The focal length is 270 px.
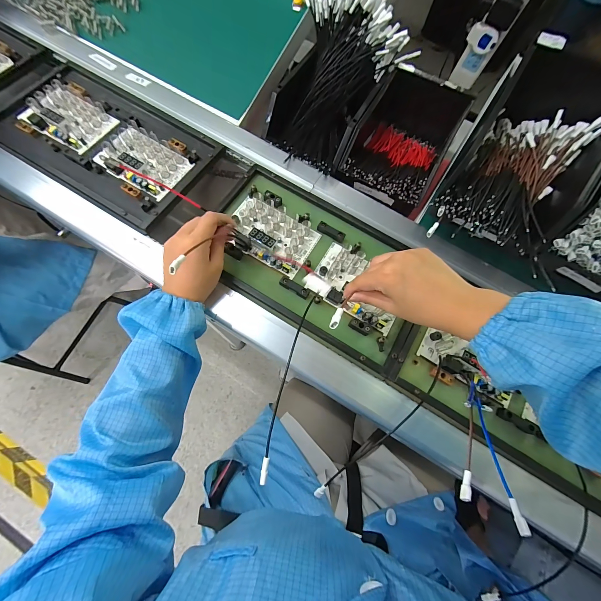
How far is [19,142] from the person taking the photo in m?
0.440

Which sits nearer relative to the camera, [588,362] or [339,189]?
[588,362]

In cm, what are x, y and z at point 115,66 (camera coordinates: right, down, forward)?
(-34.6, -43.8, 50.7)

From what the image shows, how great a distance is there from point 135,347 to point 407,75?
2.123ft

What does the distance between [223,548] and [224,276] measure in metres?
0.298

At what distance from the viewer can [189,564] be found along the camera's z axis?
0.218m

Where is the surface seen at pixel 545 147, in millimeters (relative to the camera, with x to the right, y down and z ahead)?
(375, -233, 414)

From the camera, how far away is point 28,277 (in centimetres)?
58.9

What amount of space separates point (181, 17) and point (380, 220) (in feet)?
1.900

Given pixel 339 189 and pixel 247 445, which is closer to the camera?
pixel 339 189

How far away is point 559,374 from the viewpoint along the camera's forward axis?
0.180 metres

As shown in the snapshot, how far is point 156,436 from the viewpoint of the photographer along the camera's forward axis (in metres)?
0.296

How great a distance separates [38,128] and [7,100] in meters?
0.104

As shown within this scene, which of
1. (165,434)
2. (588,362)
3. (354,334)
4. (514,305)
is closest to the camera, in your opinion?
(588,362)

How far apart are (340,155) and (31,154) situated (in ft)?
1.652

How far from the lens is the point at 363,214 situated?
0.453 meters

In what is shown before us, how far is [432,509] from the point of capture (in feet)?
1.558

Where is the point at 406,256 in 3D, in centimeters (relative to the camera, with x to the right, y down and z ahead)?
(10.5, -4.4, 26.9)

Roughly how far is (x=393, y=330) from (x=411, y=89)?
0.479 m

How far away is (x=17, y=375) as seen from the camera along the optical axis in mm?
972

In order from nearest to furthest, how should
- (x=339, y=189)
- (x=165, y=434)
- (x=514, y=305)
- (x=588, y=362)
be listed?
(x=588, y=362)
(x=514, y=305)
(x=165, y=434)
(x=339, y=189)

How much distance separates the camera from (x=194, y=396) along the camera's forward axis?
1.029 m

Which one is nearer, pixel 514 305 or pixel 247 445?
pixel 514 305
